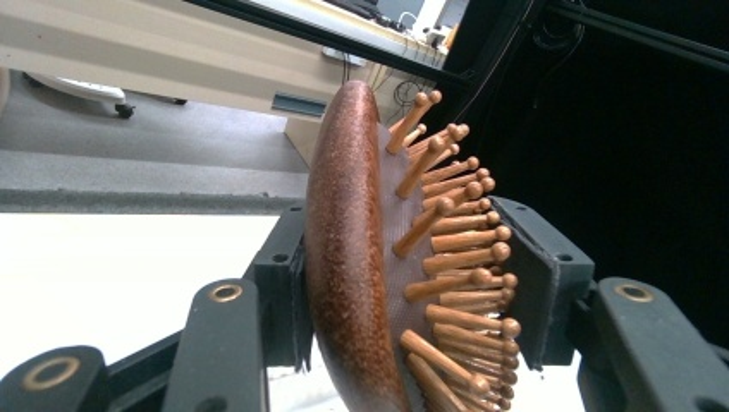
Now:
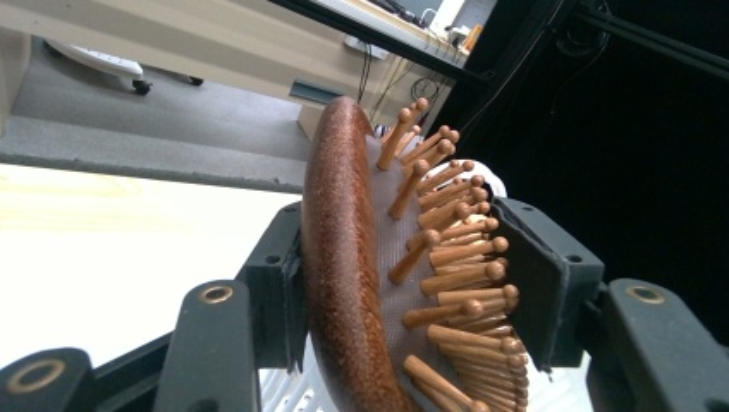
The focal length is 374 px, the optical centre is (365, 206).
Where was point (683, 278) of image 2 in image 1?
[676, 264]
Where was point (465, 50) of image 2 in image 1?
[444, 50]
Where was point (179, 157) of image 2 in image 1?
[165, 178]
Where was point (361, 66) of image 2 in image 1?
[341, 74]
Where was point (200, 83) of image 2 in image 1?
[184, 102]
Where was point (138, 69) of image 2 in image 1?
[120, 93]
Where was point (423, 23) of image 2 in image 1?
[401, 26]
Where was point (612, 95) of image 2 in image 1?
[593, 85]
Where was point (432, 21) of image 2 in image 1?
[413, 23]
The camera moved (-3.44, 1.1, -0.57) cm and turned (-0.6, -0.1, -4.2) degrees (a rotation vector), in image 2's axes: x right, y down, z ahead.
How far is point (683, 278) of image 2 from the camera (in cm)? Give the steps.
In image 1: (676, 264)
Lens distortion: small
With the camera's turn undone = (676, 264) rotated by (0.6, 0.1, 4.2) degrees = (672, 283)
Disparity in x = 672 − 683 = -11 px
Pixels from centre = 672 − 365 = 307 px
Depth = (focal length × move right − pixels from centre × move ahead) / disparity = (374 × (-3.44) − 307 × (-0.57)) / (-11) = (-1286.56 − (-174.99)) / (-11) = -1111.57 / (-11) = 101.1 cm
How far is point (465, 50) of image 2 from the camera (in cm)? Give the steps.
In image 1: (444, 50)
Lens distortion: small
With the camera's turn undone = (444, 50) rotated by (0.6, 0.1, 4.2) degrees = (456, 52)
Disparity in x = 456 − 465 = -9 px, too small to triangulate
Depth by eye ≈ 153.6 cm
